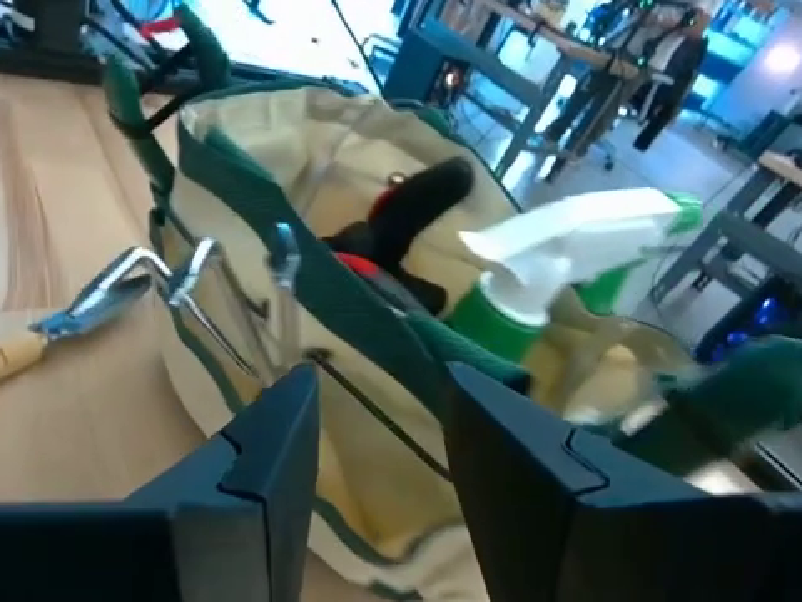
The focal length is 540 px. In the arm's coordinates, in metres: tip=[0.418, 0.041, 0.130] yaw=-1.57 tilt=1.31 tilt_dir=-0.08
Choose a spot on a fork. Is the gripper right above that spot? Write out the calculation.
Fork: at (126, 286)
Where the gripper would land: below the picture
Offset right in the picture ≈ -0.096 m
Offset up in the picture ≈ 0.164 m
Picture right, in the arm's axes = (cos(yaw), sin(yaw)) = (cos(-1.57), sin(-1.57)) = (0.001, -1.000)
Picture up, in the arm's axes = (-sin(yaw), cos(yaw)) = (1.000, 0.001)
Move = offset right · picture right + offset up · picture up = -0.096 · (0.001, -1.000) + 0.164 · (1.000, 0.001) = (0.164, 0.096) m
New position = tip + move = (0.418, 0.041) + (0.164, 0.096) = (0.582, 0.137) m
Distance to move = √(0.164² + 0.096²) = 0.190 m
Lined up (within 0.02 m)? 0.190 ≥ 0.02, so no
